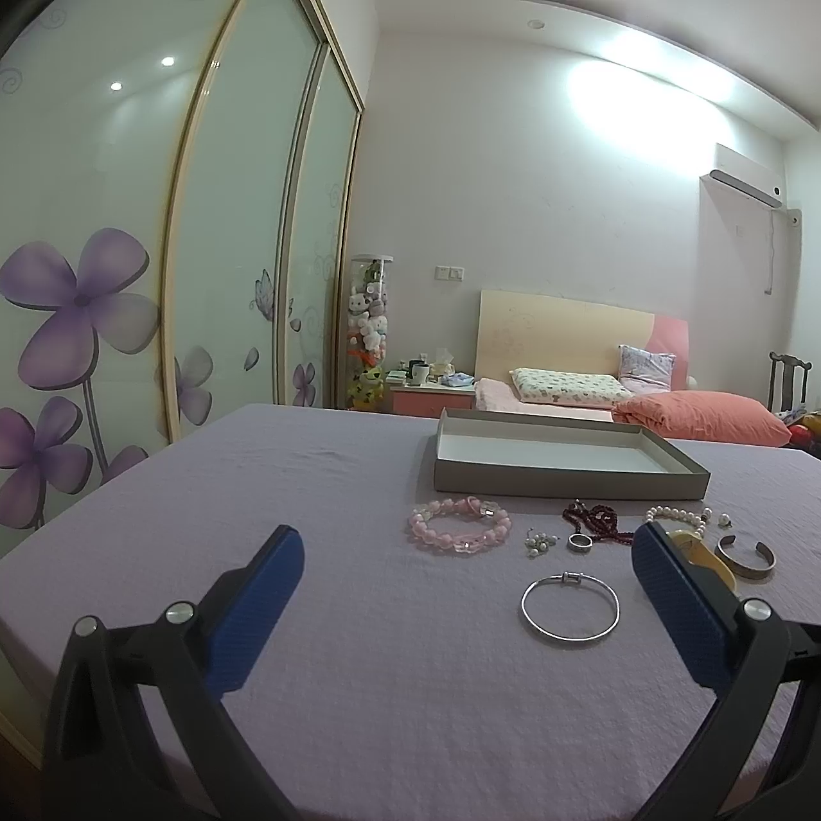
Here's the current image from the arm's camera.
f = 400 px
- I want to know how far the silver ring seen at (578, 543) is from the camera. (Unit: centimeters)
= 32.8
